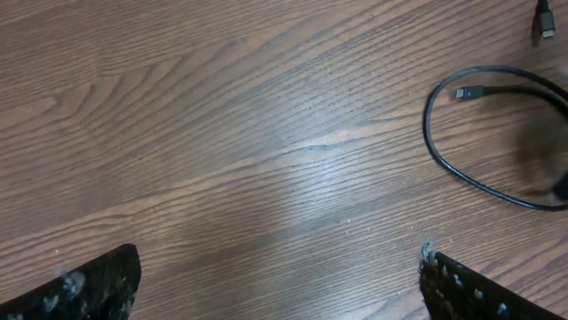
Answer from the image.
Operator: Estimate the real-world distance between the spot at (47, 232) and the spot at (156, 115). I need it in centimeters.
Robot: 14.9 cm
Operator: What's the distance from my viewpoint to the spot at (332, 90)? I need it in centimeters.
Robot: 28.3 cm
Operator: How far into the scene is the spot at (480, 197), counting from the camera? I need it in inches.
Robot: 10.7 in
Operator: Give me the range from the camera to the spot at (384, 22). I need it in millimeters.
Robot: 291 mm
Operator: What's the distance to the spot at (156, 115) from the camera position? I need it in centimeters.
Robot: 28.0 cm
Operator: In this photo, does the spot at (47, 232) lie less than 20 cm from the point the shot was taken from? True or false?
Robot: false
